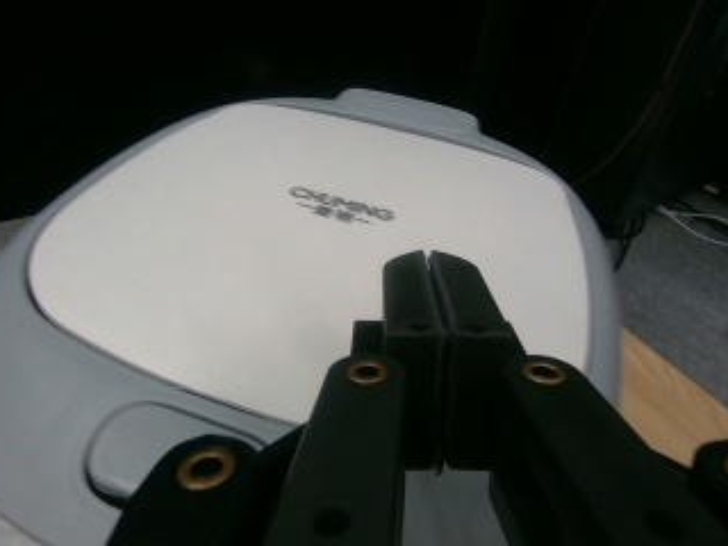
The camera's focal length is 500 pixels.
If you stretched a string from the surface at (37, 460) straight to the surface at (60, 417), how long would it be?
Answer: ~0.009 metres.
the surface at (21, 390) further from lens than the surface at (688, 251)
Answer: No.
How much farther than the surface at (60, 417) is the surface at (629, 378) from the camera?
Answer: ~0.341 metres.
Now find how far the surface at (569, 353) is from the surface at (560, 296).
Answer: ~0.025 metres.
If you stretched a string from the surface at (629, 378) straight to the surface at (688, 251), how long would it be?
Answer: ~1.484 metres.
Which one is closer to the lens, the surface at (569, 353) or the surface at (37, 460), in this image?
Answer: The surface at (37, 460).
